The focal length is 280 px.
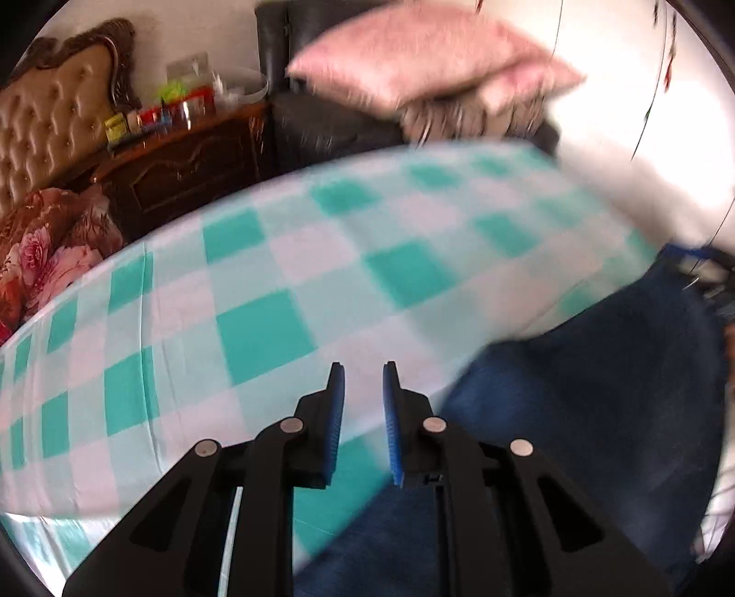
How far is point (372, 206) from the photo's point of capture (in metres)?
0.237

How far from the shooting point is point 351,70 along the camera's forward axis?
46.0 centimetres

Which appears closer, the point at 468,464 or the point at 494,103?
the point at 468,464

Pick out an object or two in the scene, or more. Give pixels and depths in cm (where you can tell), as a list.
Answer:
- pants (573, 391): 11.9 cm
- tufted headboard (50, 120)
- dark wooden cabinet (183, 160): 60.1 cm

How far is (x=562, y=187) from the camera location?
295 millimetres

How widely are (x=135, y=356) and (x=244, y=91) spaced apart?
39.23 inches

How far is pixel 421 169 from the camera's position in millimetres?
286

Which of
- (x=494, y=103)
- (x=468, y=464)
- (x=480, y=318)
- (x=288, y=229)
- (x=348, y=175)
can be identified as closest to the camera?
(x=468, y=464)

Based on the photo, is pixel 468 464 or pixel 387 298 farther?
pixel 387 298

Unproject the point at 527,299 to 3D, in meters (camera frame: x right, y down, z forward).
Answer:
(0.114, -0.002, 0.178)

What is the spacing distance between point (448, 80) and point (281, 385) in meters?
0.595

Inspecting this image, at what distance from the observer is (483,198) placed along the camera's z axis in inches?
10.07

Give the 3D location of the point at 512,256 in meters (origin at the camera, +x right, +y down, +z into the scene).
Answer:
(0.117, -0.037, 0.204)

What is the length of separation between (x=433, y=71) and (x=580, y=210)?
1.236ft

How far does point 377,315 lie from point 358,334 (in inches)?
0.66

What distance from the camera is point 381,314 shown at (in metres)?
0.169

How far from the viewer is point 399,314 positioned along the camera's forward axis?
169 millimetres

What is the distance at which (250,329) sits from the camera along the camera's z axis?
0.528 ft
